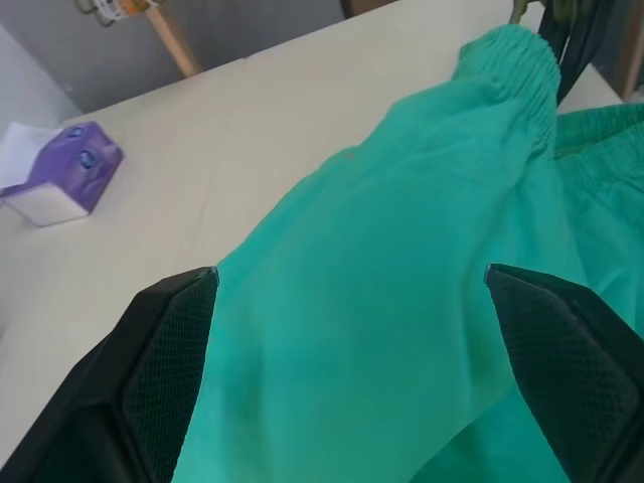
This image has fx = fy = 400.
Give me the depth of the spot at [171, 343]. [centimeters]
~7.3 centimeters
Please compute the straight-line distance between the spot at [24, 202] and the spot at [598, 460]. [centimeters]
~62.9 centimeters
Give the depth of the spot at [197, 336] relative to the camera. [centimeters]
~8.9 centimeters
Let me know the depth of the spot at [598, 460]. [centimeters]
~6.4 centimeters
